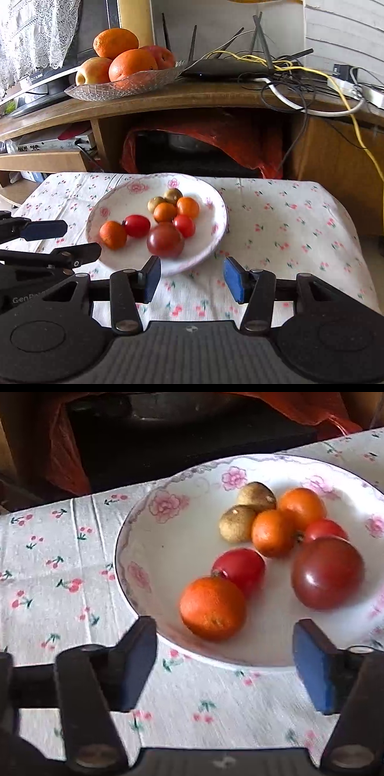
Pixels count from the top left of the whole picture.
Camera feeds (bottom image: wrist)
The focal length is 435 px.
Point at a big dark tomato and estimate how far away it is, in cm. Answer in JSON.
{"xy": [327, 572], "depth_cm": 23.0}
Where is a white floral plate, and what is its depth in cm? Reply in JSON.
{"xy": [157, 530], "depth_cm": 29.2}
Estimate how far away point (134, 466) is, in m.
0.432
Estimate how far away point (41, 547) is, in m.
0.304
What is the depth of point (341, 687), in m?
0.099
